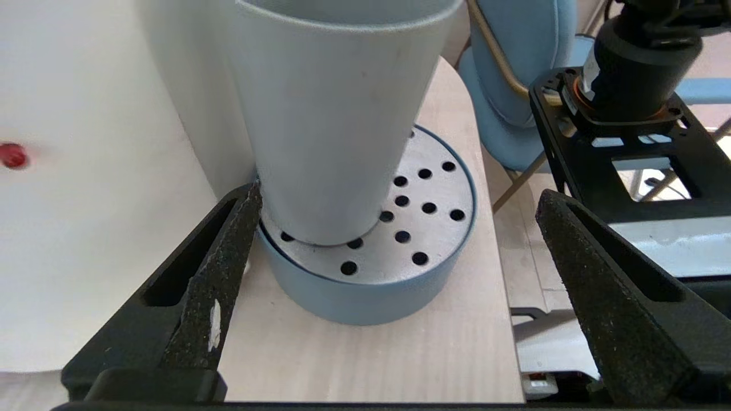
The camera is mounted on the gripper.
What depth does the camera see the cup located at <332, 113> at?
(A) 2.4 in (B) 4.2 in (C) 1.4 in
B
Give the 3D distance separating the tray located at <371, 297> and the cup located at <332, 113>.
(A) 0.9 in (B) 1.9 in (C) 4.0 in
C
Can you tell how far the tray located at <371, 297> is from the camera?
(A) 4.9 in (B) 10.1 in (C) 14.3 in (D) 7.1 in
D
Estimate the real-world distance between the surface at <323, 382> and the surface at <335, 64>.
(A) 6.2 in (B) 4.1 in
A
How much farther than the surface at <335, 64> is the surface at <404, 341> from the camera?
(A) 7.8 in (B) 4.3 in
B
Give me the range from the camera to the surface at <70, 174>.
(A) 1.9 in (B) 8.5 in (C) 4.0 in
C
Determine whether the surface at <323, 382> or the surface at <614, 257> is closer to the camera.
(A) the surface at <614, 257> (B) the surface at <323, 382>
A
